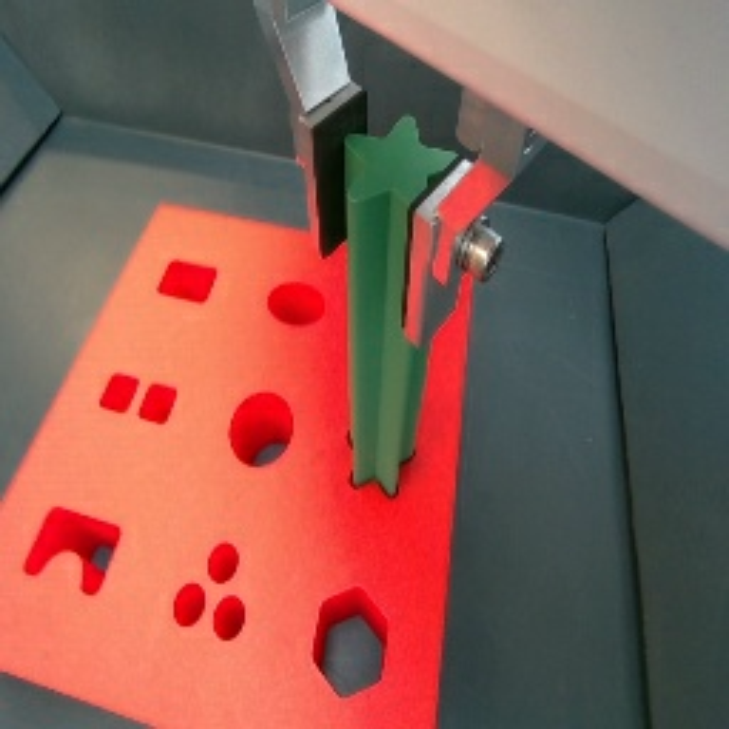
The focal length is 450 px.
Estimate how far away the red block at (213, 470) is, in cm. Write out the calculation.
Actual size ≈ 23.2 cm
Opposite edges: (28, 455), (454, 491)
Size in pixels = √((454 − 28)² + (491 − 455)²) = 428 px
Distance from the camera = focal length × actual size / size in pixels = 450 × 23.2 / 428 = 24.4 cm
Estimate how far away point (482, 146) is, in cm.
10.2
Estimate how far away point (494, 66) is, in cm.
7.3
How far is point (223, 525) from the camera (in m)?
0.23
